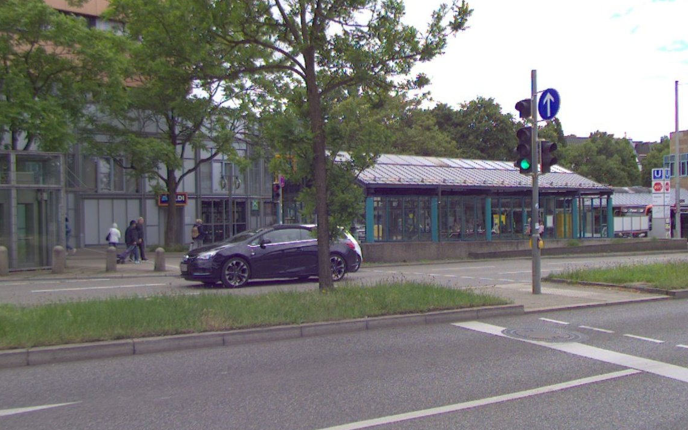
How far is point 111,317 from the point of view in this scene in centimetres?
681

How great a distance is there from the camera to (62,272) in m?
17.2

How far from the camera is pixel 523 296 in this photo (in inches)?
414

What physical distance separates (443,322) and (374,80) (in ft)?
13.7

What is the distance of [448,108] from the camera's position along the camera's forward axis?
7675cm

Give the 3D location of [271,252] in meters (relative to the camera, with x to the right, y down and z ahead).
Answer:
(-1.76, 0.88, 14.48)

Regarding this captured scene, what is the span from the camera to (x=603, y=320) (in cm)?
850

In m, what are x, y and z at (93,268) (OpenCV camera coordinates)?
(-7.48, 1.53, 17.94)

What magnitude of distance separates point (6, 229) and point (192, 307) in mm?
13554

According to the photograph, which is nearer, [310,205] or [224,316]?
[224,316]

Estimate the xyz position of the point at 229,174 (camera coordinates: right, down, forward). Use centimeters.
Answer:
(-719, -246, 3774)

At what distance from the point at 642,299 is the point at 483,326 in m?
4.18

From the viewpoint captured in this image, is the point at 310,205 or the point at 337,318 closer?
the point at 337,318

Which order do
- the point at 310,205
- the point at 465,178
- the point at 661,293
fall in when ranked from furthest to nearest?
1. the point at 465,178
2. the point at 661,293
3. the point at 310,205

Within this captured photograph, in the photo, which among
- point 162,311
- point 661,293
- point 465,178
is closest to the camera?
point 162,311

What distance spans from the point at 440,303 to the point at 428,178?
17.4 m

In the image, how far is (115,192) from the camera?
1324 inches

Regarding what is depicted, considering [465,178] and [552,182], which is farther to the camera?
[552,182]

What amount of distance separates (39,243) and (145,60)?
1398cm

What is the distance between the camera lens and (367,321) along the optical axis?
7.92 meters

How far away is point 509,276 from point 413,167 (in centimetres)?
1347

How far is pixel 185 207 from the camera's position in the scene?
118ft

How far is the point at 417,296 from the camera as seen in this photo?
28.8 ft
